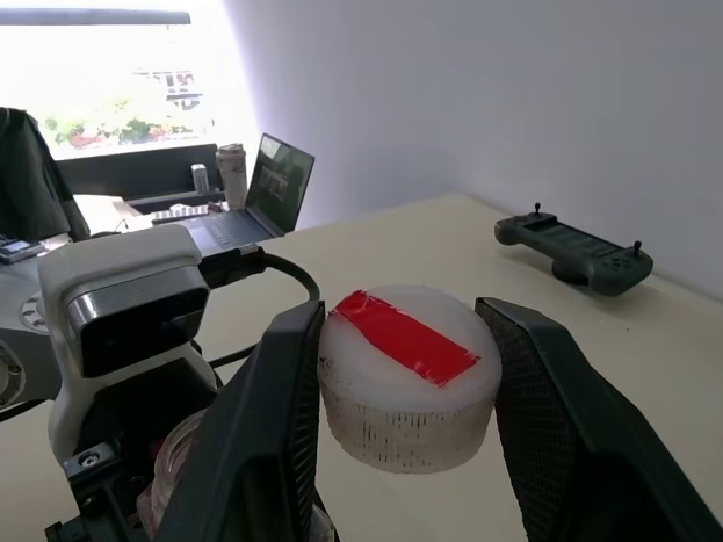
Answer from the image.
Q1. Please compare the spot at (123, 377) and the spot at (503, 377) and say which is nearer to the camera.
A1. spot at (503, 377)

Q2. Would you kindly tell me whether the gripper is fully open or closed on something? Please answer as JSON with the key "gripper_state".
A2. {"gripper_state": "closed on an object"}

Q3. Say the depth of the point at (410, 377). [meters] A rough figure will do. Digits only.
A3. 0.08

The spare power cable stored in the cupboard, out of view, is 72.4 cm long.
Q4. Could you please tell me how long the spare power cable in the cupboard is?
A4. 72.4 cm

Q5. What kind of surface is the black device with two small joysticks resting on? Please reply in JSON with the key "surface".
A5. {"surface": "cream-coloured tabletop"}

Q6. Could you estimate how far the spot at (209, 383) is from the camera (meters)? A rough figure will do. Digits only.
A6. 0.18

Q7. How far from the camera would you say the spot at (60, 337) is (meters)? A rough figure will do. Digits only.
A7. 0.15

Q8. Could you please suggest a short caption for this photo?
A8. Robot gripper holding a round white object

